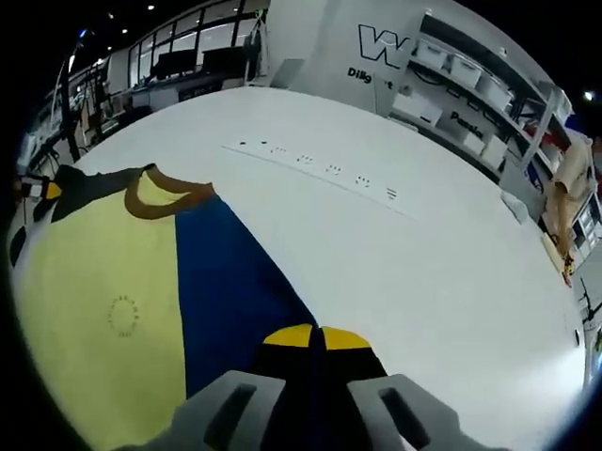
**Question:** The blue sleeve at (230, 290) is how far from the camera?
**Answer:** From the viewpoint of this photo, the blue sleeve at (230, 290) is 5.2 inches away.

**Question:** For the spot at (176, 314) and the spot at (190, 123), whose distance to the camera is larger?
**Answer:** Measured from the camera, the farther of the spot at (176, 314) and the spot at (190, 123) is the spot at (190, 123).

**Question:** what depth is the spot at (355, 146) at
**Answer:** Looking through the camera, the spot at (355, 146) is about 17.4 inches away.

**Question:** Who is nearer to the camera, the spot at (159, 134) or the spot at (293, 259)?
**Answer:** Between the spot at (159, 134) and the spot at (293, 259), the one more in the foreground is the spot at (293, 259).

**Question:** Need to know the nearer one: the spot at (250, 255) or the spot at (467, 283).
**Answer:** Between the spot at (250, 255) and the spot at (467, 283), the lens is nearest to the spot at (250, 255).

